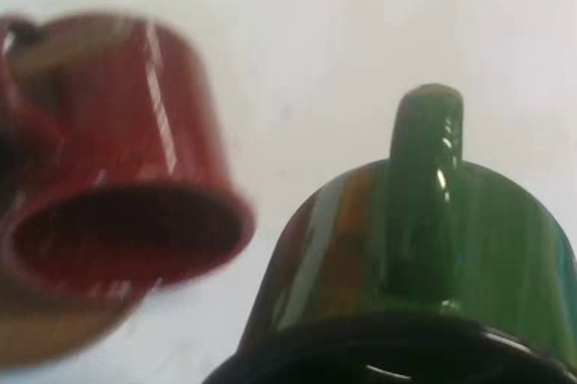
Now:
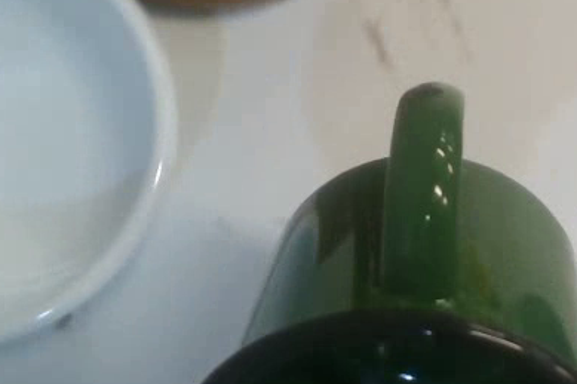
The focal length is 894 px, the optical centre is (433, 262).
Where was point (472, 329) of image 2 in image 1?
moved
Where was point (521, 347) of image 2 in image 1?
moved
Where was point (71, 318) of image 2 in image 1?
out of view
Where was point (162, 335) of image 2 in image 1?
out of view
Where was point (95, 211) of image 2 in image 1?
out of view
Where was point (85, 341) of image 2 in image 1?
out of view
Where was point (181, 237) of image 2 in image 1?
out of view
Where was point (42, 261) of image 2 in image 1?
out of view
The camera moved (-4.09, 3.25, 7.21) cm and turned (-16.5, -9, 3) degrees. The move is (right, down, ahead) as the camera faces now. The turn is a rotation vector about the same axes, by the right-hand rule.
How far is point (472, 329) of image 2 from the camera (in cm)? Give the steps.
Same point in image 1: it moved, so can't triangulate
Estimated depth ≈ 13.4 cm
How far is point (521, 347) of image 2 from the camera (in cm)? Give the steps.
Same point in image 1: it moved, so can't triangulate
Estimated depth ≈ 13.8 cm
